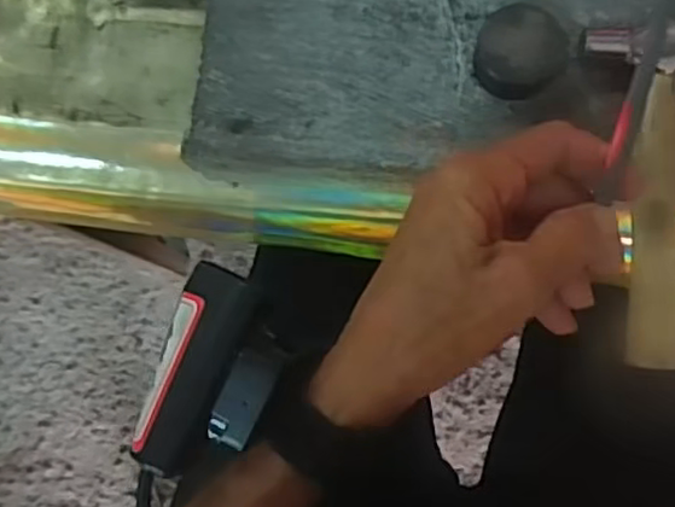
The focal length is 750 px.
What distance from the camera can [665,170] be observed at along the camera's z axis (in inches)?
12.99

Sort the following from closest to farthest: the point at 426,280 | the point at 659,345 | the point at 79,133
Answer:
the point at 426,280
the point at 659,345
the point at 79,133

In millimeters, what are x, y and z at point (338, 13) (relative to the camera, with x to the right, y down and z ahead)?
(0, -114, 360)

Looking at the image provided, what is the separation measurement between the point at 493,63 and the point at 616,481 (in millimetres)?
284

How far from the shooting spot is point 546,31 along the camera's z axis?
337 mm

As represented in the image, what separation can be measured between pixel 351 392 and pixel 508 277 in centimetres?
6.2

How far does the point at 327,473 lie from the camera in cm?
42.7

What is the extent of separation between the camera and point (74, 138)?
41.8cm

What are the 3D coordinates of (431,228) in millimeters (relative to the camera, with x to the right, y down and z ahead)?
(31, -8, 249)

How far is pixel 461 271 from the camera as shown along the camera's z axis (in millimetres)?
240

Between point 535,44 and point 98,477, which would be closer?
point 535,44

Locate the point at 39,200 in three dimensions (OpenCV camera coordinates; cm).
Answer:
(-17.7, -3.1, 44.1)

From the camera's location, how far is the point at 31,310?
0.951 meters

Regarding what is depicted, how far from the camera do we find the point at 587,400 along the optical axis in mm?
491

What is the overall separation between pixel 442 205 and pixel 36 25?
288 mm

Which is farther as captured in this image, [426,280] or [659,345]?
[659,345]

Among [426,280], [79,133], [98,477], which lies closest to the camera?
[426,280]

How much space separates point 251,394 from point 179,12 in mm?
266

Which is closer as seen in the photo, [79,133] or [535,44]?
[535,44]

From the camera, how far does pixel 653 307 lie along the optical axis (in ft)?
1.068

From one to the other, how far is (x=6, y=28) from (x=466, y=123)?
26.4cm

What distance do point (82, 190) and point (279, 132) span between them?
0.143 m

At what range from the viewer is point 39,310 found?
3.121ft
